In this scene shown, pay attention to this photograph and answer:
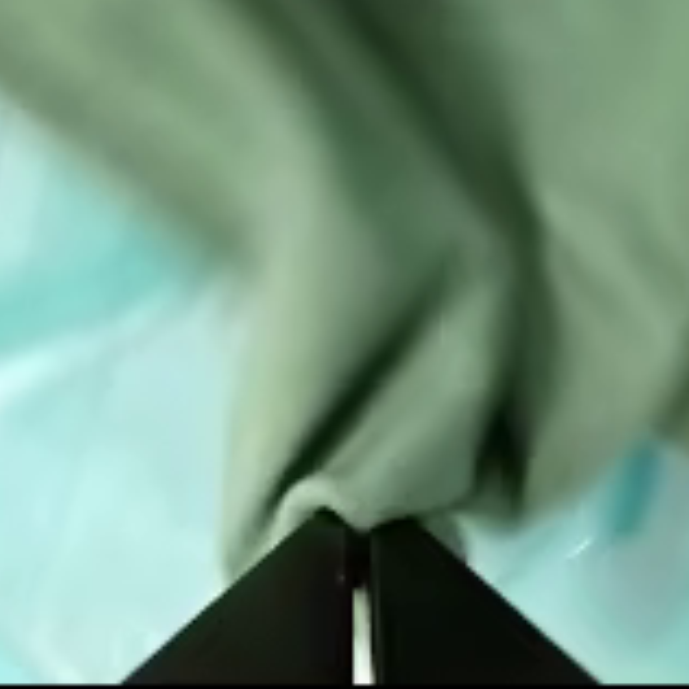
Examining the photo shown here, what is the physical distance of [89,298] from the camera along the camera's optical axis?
30.9cm

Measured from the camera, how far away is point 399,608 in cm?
12.8

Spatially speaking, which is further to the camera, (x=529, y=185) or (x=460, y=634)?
(x=529, y=185)

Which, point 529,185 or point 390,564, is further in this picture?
point 529,185

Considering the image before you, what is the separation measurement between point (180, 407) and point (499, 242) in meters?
0.117

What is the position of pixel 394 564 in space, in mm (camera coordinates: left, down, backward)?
(-7, 31, -138)

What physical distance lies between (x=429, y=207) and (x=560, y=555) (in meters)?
0.094

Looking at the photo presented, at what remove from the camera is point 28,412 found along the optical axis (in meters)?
0.336

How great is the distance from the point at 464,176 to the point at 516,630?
136mm

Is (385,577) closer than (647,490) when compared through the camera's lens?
Yes

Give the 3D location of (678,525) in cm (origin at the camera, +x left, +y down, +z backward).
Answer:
(-7.9, 4.3, -24.0)

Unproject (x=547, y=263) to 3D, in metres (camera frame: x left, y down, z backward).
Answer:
(-0.046, -0.018, -0.229)

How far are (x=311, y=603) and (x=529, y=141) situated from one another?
13.9cm

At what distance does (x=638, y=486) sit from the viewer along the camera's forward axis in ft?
0.787

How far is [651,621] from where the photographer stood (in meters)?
0.249

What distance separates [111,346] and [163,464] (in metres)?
0.040

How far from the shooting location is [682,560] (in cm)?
24.2

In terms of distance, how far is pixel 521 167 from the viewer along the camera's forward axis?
0.229 metres

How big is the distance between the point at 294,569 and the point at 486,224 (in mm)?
120

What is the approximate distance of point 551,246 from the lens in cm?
22.8

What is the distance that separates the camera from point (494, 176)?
0.231 metres
